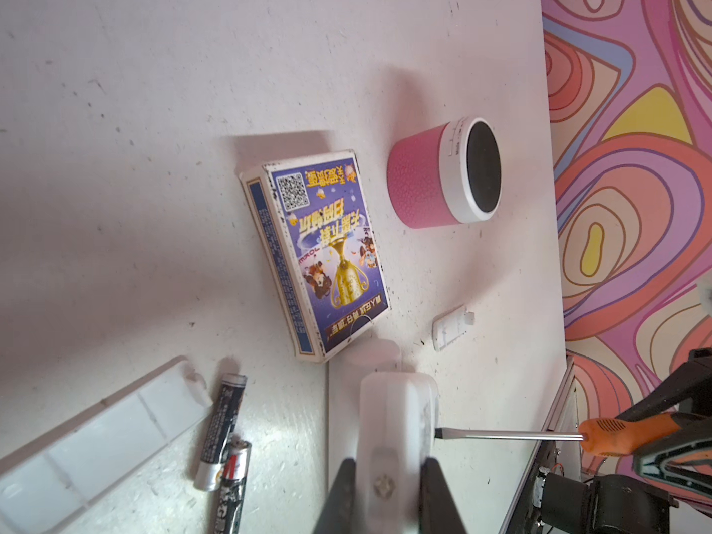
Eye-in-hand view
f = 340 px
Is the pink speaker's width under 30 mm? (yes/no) no
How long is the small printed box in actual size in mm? 87 mm
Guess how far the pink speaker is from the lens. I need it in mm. 202 mm
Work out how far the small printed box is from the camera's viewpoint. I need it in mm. 156 mm
